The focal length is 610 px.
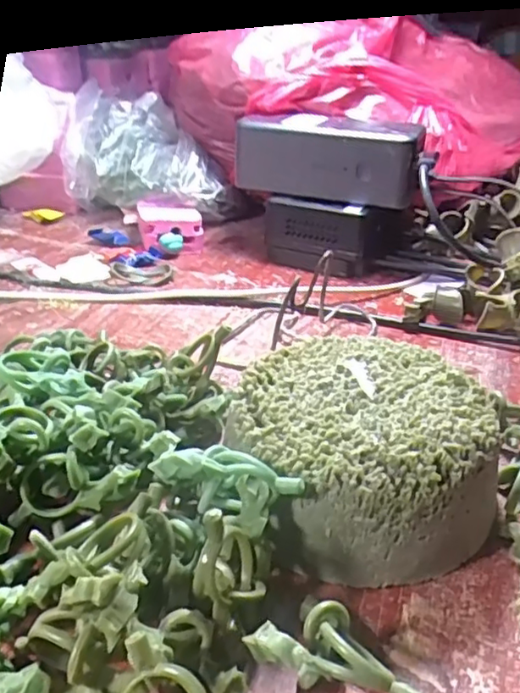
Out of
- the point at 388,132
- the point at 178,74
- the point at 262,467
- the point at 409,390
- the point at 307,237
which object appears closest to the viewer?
the point at 262,467

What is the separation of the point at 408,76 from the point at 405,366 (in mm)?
299

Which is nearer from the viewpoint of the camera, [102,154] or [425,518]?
[425,518]

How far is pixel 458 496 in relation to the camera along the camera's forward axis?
20.8 centimetres

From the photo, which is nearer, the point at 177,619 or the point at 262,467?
the point at 177,619

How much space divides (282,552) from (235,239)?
0.343 meters

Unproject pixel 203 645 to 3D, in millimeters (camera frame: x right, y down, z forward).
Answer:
(-16, 86, 175)

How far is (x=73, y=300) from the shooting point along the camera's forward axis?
40.0 centimetres

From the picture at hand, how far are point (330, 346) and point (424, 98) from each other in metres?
0.284

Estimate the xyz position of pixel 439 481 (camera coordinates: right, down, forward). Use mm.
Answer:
(60, 45, 203)

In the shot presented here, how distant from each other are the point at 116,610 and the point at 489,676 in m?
0.115

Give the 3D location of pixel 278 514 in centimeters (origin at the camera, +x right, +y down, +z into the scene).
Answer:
(0.6, 5.9, 21.3)

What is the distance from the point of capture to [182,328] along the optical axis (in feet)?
1.236

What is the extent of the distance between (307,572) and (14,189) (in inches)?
18.37

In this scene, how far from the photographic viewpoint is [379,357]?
25.9 centimetres

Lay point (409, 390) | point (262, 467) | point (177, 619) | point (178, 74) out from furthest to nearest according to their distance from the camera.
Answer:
point (178, 74) → point (409, 390) → point (262, 467) → point (177, 619)

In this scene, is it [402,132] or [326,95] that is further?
[326,95]

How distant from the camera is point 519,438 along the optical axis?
0.262 meters

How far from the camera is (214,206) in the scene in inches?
20.51

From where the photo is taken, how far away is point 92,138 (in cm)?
52.4

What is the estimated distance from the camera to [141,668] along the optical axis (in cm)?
15.1

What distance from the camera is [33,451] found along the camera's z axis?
221mm

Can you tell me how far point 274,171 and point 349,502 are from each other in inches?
11.69
